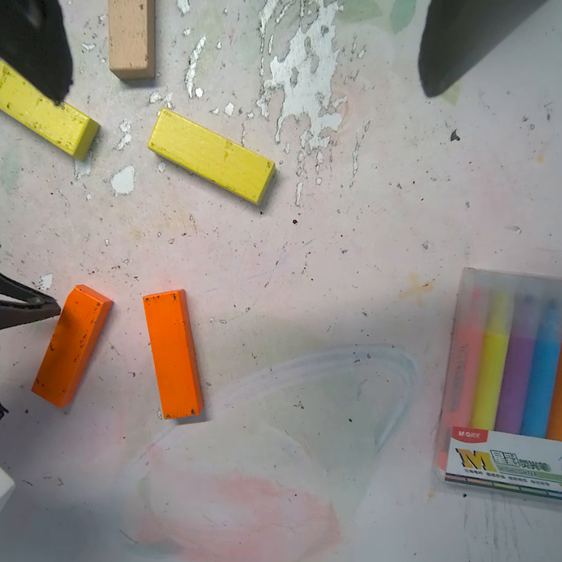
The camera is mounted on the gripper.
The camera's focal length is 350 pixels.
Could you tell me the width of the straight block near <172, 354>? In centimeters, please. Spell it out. Three centimetres
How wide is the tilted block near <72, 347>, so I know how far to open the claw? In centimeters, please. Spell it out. Three centimetres
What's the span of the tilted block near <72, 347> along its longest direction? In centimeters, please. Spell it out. Nine centimetres
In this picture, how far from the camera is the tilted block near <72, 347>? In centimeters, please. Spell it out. Twenty-seven centimetres
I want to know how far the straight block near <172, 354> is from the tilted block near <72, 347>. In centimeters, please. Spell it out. Eight centimetres
